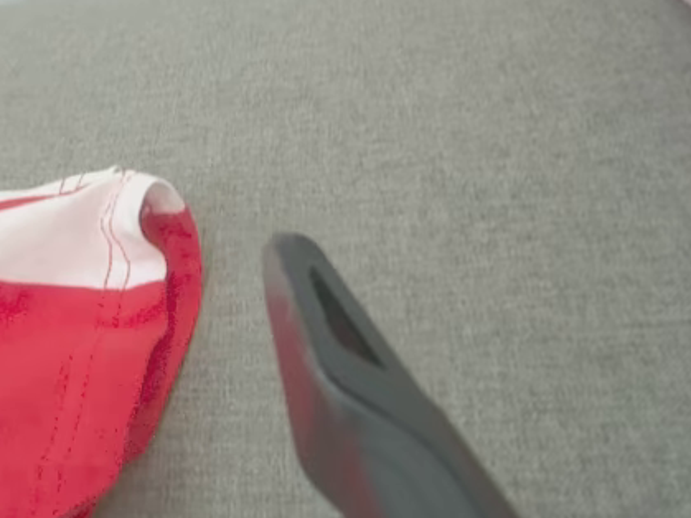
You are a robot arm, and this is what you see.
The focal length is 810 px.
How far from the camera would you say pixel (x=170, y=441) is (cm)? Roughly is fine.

17 cm

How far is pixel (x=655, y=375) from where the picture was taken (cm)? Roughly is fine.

17 cm

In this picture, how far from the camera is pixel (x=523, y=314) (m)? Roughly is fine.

0.18 m

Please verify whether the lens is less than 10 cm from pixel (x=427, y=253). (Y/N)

N

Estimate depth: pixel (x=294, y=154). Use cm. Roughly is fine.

22 cm

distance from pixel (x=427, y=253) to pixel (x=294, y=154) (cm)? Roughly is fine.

5 cm

